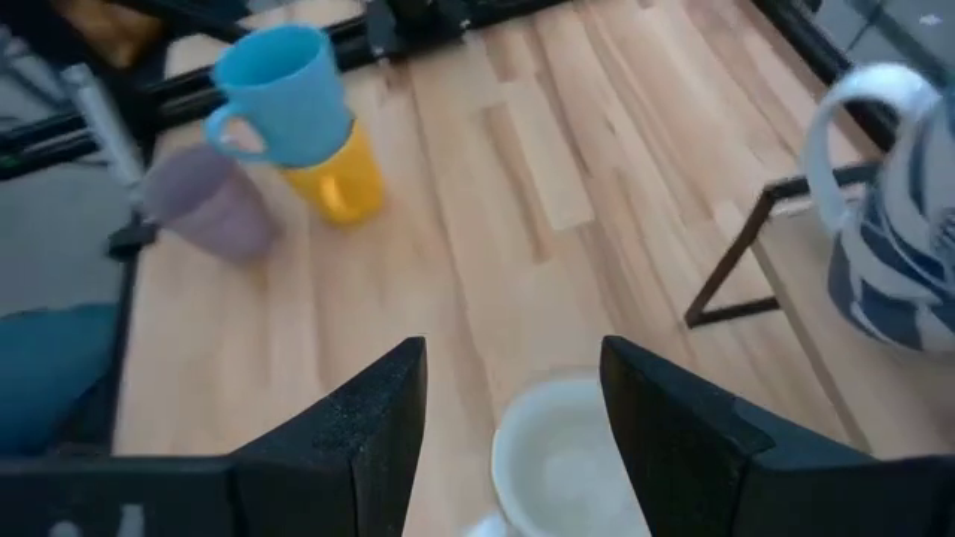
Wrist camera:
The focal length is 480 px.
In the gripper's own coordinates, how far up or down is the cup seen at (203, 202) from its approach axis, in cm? 3.6 cm down
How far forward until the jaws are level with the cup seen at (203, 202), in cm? About 32.2 cm
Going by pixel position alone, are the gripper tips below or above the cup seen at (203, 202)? Below
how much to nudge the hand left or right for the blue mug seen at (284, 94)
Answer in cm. 14.6 cm to the left
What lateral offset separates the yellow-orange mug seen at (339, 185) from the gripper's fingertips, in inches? 5.0 in to the left
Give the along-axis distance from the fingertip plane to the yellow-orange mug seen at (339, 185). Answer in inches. About 13.0 in
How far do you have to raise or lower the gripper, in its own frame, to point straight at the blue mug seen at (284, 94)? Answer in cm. 5.3 cm up
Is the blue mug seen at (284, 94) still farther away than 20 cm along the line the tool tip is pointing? Yes
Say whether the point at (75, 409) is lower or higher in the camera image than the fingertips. Lower
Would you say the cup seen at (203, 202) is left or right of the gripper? Left
